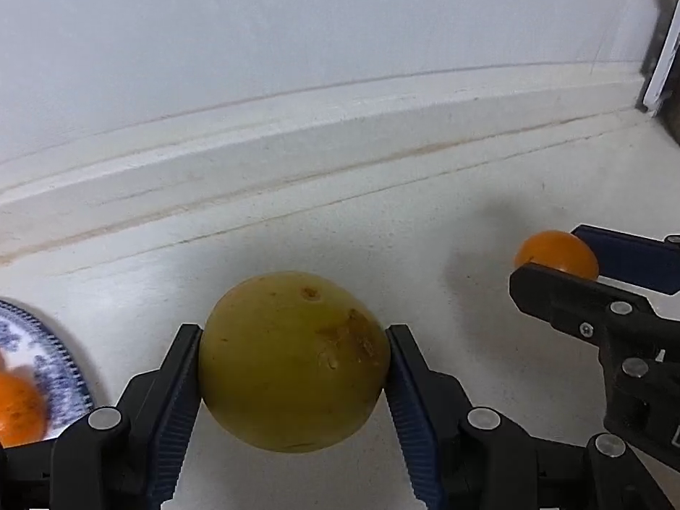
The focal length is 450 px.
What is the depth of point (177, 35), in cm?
22.5
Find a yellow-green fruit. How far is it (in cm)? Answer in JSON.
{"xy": [291, 358], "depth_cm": 8.8}
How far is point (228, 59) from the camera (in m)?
0.25
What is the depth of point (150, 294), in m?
0.24
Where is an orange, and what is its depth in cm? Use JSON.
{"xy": [6, 407], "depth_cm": 15.2}
